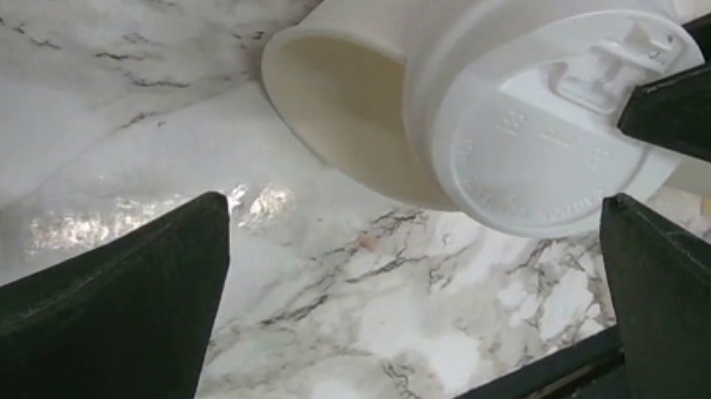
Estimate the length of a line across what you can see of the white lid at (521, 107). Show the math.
Real size ≈ 7.5 cm
Edge pixels: (421, 165), (674, 21)
Apparent size = √((674 - 421)² + (165 - 21)²) = 291 px
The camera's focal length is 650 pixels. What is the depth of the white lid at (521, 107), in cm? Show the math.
Depth = focal length × real size / apparent size = 650 × 7.5 / 291 = 16.8 cm
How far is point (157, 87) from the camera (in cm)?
20.7
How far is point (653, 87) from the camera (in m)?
0.17
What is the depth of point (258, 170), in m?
0.24
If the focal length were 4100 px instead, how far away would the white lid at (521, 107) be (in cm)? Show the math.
Depth = focal length × real size / apparent size = 4100 × 7.5 / 291 = 105.7 cm
